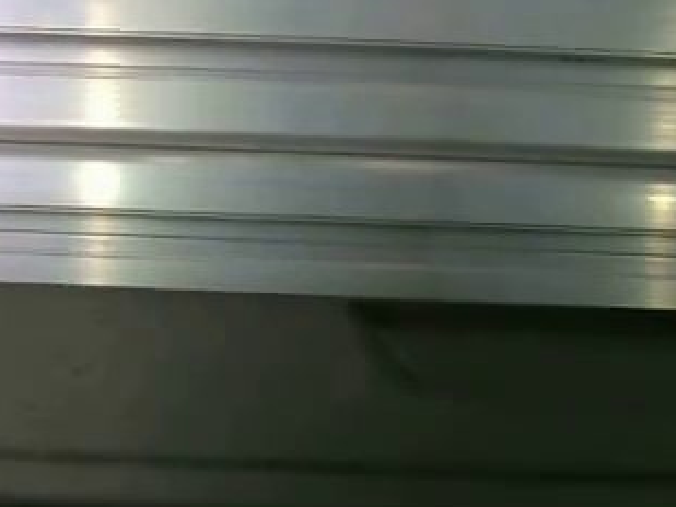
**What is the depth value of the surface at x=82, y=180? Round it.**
It's about 22 cm away.

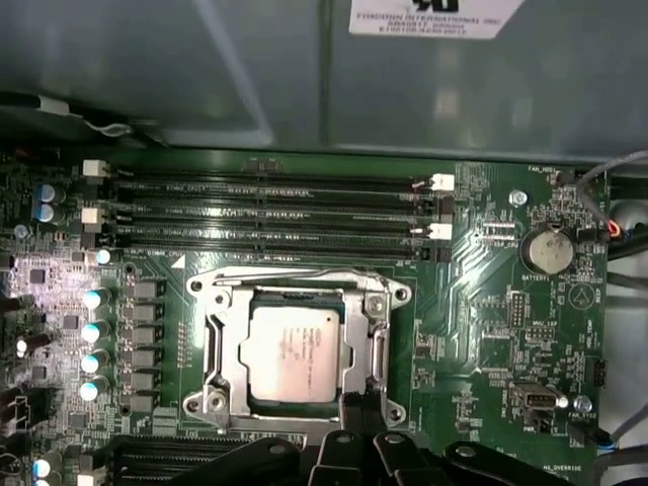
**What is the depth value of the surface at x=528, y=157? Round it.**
It's about 18 cm away.

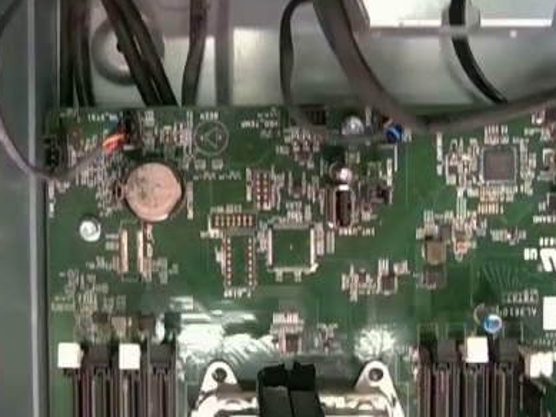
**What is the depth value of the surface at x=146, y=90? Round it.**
It's about 21 cm away.

